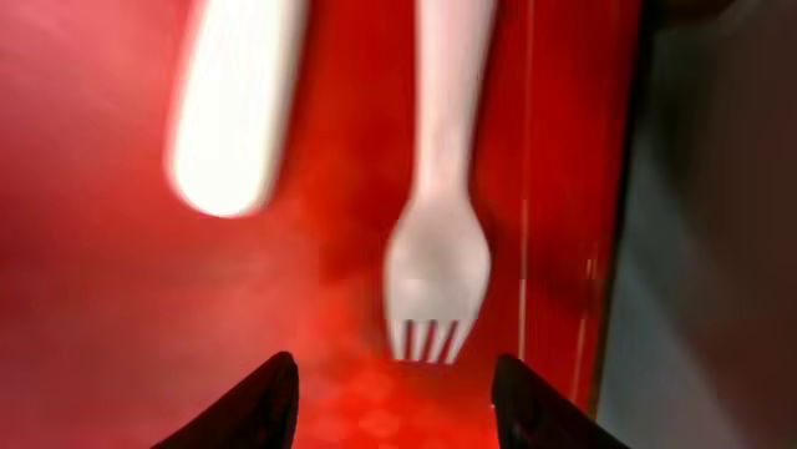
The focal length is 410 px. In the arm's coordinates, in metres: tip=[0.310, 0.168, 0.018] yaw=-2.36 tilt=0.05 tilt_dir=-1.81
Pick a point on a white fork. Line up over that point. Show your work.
White fork: pixel (438, 251)
Spot straight below the gripper: (391, 318)
Offset right in the image ≈ 0.011 m
Offset up in the image ≈ 0.023 m
Image right, in the arm's axes = (cos(yaw), sin(yaw)) = (cos(-2.36), sin(-2.36)) = (-0.710, -0.704)
Image up, in the arm's axes = (-sin(yaw), cos(yaw)) = (0.704, -0.710)
Move = offset right * image right + offset up * image up = 0.011 * (-0.710, -0.704) + 0.023 * (0.704, -0.710) = (0.008, -0.024) m
Target = tip + move = (0.310, 0.168) + (0.008, -0.024) = (0.318, 0.144) m
Length of the move = sqrt(0.008^2 + (-0.024)^2) = 0.025 m
Lined up before the move (within 0.02 m)? 0.025 >= 0.02, so no
